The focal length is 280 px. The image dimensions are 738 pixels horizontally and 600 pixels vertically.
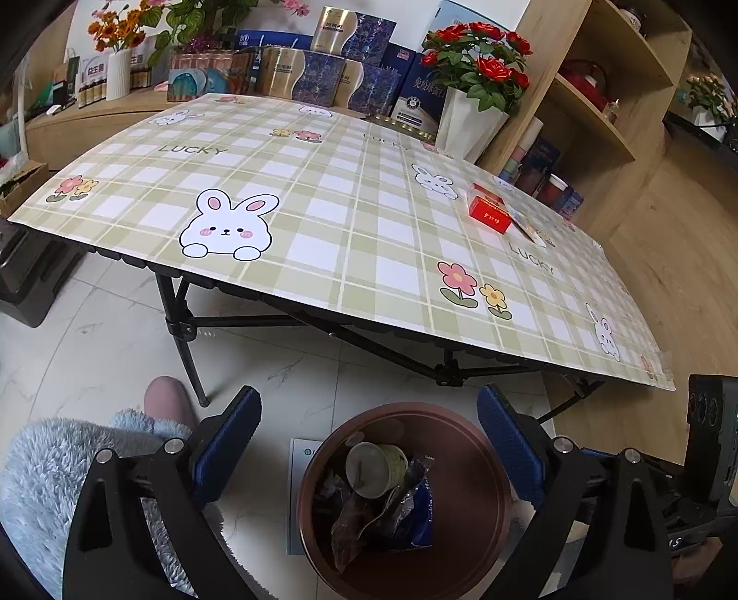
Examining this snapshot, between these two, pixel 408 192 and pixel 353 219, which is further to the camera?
pixel 408 192

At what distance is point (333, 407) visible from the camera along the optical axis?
0.644 m

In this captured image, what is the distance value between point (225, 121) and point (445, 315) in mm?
438

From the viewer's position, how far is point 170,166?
0.735ft

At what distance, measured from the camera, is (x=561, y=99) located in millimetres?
548

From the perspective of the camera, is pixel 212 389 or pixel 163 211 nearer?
pixel 163 211

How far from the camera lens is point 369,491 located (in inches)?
13.85

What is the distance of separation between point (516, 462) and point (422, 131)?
91.9 centimetres

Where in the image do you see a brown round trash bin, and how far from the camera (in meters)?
(466,465), 0.338 meters

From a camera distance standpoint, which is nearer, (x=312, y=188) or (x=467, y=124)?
(x=312, y=188)

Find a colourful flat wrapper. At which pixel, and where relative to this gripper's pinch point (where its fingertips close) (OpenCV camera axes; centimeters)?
(526, 226), offset (28.3, -17.7, 30.2)

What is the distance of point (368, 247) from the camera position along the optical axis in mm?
231

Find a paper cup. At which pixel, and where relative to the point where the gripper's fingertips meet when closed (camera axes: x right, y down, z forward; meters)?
(375,467), offset (0.012, 0.198, 0.234)

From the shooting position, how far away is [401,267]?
0.229 meters

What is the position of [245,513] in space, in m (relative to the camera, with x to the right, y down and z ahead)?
(-0.246, 0.416, 0.421)

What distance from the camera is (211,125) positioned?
31.9 cm

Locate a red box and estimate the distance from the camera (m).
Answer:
[487, 213], 0.348 m

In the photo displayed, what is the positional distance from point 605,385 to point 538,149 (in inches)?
33.97

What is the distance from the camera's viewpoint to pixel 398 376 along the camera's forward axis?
0.760 metres

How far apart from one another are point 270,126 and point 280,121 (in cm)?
4.5

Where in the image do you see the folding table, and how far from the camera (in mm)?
[323,195], 265 mm

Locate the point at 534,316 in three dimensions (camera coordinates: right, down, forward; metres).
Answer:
(0.172, 0.010, 0.256)
